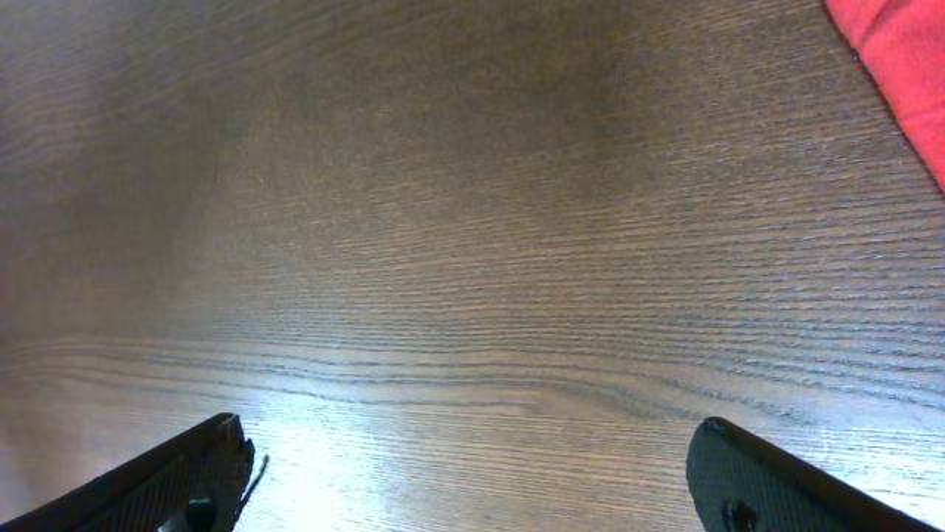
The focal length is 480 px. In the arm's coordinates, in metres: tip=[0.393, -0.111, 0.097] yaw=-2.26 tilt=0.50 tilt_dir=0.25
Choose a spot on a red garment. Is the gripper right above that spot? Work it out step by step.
Red garment: at (894, 28)
Spot straight below the gripper: (577, 317)
Error right in the image ≈ 0.087 m
Error up in the image ≈ 0.095 m
Image right, in the arm's axes = (cos(yaw), sin(yaw)) = (cos(-2.26), sin(-2.26)) = (-0.636, -0.772)
Image up, in the arm's axes = (-sin(yaw), cos(yaw)) = (0.772, -0.636)
Move = error right * image right + error up * image up = 0.087 * (-0.636, -0.772) + 0.095 * (0.772, -0.636) = (0.018, -0.128) m
New position = tip + move = (0.393, -0.111) + (0.018, -0.128) = (0.411, -0.239) m
Distance to move = sqrt(0.018^2 + (-0.128)^2) = 0.129 m
Lined up (within 0.02 m)? 0.129 >= 0.02, so no
